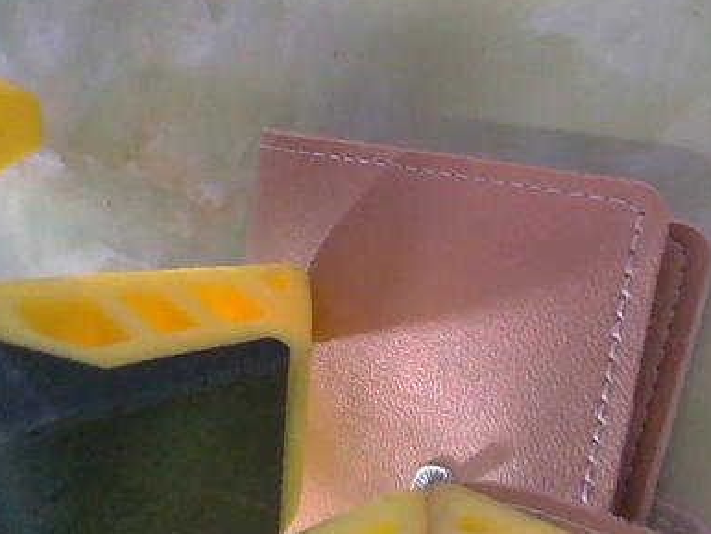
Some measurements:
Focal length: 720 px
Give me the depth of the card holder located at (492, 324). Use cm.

Roughly 10.4 centimeters

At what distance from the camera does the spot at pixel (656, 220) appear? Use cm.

Roughly 8.9 centimeters

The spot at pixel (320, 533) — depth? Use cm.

Roughly 8.0 centimeters

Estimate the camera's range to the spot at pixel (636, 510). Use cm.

Roughly 10.1 centimeters

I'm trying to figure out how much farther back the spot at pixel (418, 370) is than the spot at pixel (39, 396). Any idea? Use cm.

Roughly 4.6 centimeters

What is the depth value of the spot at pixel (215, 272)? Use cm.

Roughly 10.9 centimeters

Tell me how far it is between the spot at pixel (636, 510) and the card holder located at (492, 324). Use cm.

Roughly 3.4 centimeters

